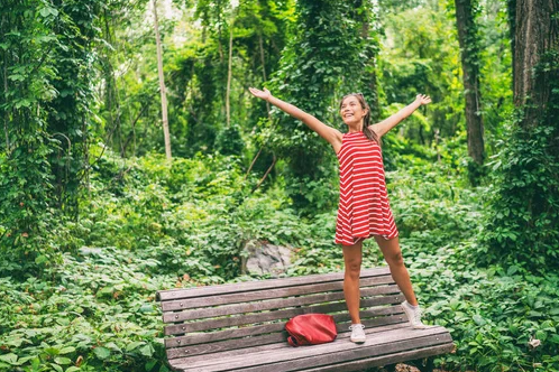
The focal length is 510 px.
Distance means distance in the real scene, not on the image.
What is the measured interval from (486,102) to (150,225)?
900cm

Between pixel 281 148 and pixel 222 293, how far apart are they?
627cm

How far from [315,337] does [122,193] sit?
6418 millimetres

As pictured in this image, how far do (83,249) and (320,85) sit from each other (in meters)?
5.44

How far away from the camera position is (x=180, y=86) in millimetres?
21236

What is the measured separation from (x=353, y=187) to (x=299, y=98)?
19.8ft

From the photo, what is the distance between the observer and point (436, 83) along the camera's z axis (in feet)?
69.7

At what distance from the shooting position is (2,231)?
5.79 m

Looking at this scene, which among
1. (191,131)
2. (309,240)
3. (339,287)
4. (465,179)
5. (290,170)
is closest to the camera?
(339,287)

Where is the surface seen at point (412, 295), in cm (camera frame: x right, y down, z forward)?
(112, 92, 435)

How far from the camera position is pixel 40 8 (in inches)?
208

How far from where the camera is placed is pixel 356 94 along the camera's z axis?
167 inches

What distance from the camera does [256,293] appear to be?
13.4 feet

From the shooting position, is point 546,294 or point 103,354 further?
point 546,294

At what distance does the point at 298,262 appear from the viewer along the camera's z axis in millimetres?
6853

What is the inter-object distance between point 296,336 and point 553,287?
10.3 ft

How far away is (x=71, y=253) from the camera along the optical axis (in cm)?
607

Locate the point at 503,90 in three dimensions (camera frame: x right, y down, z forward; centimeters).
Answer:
(557, -239, 1272)

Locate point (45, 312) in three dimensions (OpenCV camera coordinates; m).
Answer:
(-2.06, 1.11, 4.44)

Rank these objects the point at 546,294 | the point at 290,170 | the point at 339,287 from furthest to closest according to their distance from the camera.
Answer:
the point at 290,170 > the point at 546,294 > the point at 339,287

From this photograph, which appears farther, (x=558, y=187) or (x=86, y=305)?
(x=558, y=187)

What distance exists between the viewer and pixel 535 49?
6.23 metres

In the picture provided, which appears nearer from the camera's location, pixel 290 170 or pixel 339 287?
pixel 339 287
